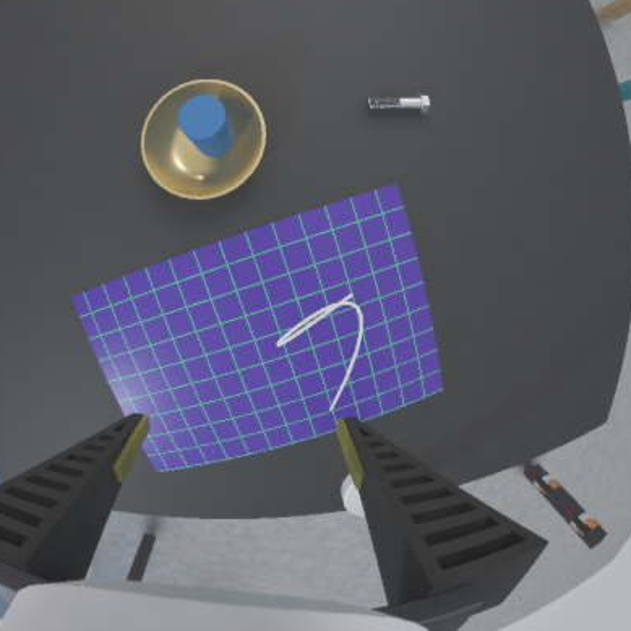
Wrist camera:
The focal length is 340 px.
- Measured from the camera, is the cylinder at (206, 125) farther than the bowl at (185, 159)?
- no
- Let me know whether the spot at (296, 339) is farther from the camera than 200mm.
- yes
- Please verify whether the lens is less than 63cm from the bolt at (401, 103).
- yes
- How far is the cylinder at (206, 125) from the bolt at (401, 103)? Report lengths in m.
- 0.197m
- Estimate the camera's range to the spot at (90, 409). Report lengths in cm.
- 34.4cm
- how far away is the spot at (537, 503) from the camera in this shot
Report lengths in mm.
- 1744mm
